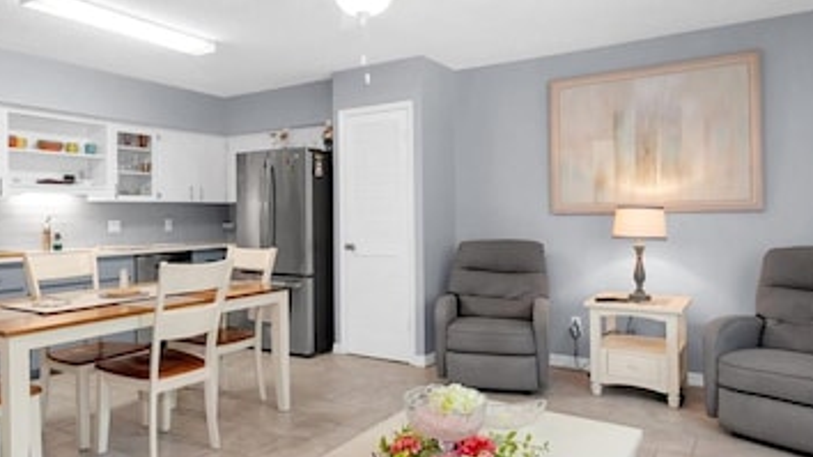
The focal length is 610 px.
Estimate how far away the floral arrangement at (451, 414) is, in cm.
162.0
